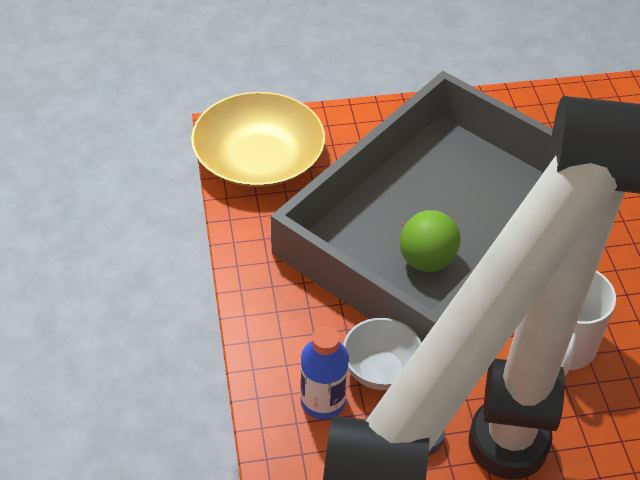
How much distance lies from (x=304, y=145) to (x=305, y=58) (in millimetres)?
1348

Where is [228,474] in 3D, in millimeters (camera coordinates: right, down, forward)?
(-175, 449, 2034)

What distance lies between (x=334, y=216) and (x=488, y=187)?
0.744ft

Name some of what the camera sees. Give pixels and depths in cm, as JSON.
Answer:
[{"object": "bottle", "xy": [324, 374], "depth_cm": 118.6}]

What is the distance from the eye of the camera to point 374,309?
1.33 metres

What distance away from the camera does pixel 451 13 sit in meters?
2.98

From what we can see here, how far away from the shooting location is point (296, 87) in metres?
2.77

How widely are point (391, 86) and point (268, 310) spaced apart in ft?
4.99

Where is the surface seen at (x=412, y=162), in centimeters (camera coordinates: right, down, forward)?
(13.4, -11.2, 153.4)

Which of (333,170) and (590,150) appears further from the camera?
(333,170)

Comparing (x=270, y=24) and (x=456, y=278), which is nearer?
(x=456, y=278)

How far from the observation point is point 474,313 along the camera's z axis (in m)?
0.81

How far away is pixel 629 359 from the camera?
1.32 m

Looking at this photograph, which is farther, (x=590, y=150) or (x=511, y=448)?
(x=511, y=448)

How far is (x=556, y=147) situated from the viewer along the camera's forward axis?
0.85 m

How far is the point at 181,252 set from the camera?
7.849 ft

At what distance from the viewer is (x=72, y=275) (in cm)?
234.3

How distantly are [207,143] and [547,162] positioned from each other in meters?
0.49
